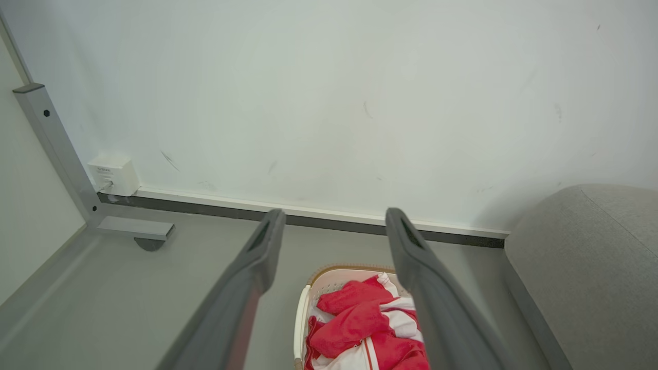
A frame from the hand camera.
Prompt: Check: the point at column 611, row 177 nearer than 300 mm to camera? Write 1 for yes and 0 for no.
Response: 0

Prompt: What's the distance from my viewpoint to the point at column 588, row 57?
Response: 480 mm.

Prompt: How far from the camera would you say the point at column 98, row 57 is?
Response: Estimated at 503 mm.

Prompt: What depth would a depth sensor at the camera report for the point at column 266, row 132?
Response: That's 599 mm.

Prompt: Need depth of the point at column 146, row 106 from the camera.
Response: The point at column 146, row 106 sits about 565 mm away.

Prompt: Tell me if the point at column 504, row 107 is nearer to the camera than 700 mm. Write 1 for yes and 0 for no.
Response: 1

